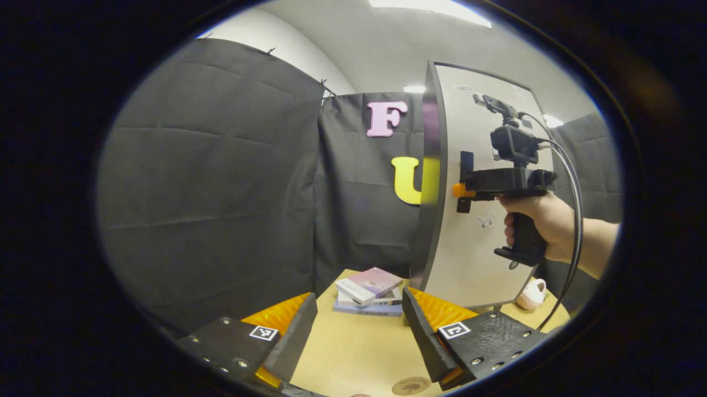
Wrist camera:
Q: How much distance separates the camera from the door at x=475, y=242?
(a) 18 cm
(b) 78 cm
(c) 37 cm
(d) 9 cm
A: (c)
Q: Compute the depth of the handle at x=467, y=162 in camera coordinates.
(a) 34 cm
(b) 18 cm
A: (a)
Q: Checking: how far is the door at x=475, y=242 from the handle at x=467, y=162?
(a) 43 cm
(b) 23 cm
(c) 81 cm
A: (b)
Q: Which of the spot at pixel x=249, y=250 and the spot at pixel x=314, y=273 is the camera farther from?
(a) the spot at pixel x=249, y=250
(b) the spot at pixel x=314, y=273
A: (b)
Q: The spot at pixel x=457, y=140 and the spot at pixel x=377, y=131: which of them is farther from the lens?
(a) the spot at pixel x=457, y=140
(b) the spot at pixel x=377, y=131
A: (b)
